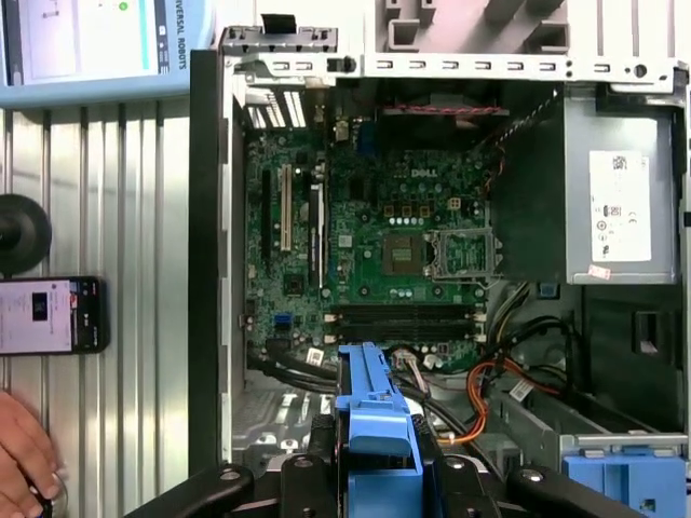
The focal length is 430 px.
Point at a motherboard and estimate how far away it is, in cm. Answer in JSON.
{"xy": [370, 242], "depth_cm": 43.6}
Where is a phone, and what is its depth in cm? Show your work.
Position in the image: (56, 315)
Edges: (53, 278), (55, 353)
Size in pixels = sqrt((55 - 53)^2 + (353 - 278)^2) = 75 px
True size: about 7.7 cm
Depth = focal length * true size / size in pixels = 430 * 7.7 / 75 = 44.1 cm
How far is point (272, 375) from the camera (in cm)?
38.1
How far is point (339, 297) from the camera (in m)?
0.434
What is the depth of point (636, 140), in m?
0.300
